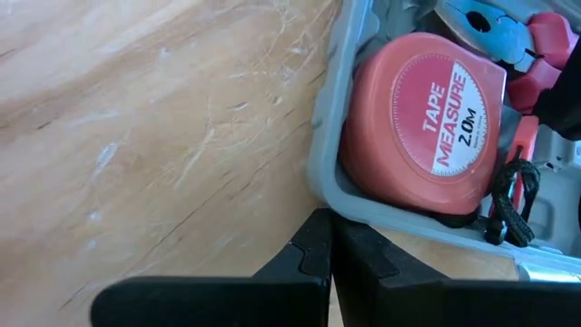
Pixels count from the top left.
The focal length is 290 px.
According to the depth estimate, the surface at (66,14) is 3.4 in from the camera.
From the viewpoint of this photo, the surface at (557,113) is 4.3 in away.
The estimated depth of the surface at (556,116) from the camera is 4.3 in.
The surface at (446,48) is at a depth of 3.9 in.
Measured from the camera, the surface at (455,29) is 4.4 in away.
